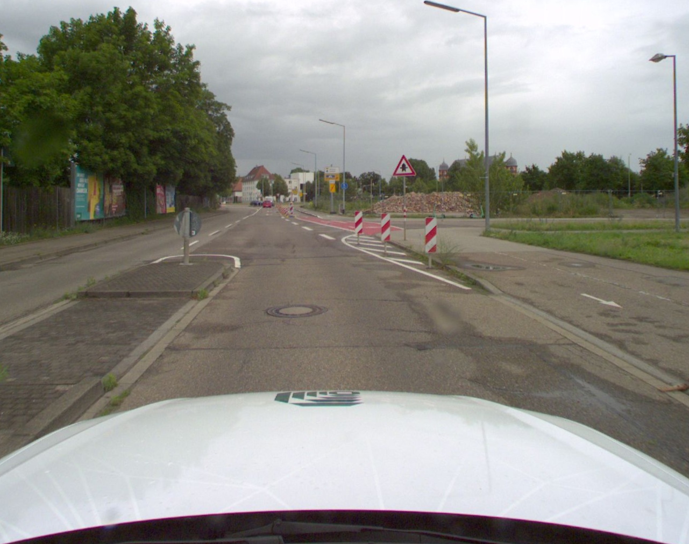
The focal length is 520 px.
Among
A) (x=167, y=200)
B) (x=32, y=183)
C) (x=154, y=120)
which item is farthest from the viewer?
(x=167, y=200)

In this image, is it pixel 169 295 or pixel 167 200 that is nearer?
pixel 169 295

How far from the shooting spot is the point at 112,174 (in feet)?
88.9

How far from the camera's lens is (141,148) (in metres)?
26.8

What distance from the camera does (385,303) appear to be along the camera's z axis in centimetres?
757

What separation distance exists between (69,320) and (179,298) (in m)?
1.77

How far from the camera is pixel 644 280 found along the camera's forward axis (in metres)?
9.18

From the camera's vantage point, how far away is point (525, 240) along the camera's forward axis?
17.3m

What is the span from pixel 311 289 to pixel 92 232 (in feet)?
55.8

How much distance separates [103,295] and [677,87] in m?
22.6

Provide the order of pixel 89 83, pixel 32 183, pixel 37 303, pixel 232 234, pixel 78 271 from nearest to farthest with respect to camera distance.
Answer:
1. pixel 37 303
2. pixel 78 271
3. pixel 32 183
4. pixel 232 234
5. pixel 89 83

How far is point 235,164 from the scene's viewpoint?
60.3 m

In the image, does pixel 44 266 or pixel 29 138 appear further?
pixel 29 138

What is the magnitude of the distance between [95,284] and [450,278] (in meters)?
6.41

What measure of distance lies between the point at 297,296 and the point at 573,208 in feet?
122

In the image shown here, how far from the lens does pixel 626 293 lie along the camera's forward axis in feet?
26.1

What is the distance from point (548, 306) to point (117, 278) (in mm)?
7180

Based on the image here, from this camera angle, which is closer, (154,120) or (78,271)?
(78,271)

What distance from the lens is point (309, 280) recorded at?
982cm

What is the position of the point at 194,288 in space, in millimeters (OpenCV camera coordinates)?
(-2403, 249, 8283)

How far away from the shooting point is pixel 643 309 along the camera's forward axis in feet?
22.8

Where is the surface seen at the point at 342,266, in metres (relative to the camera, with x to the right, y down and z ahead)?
(-0.10, -0.17, 11.89)

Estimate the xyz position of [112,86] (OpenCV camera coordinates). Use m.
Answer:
(-11.43, -8.93, 23.87)
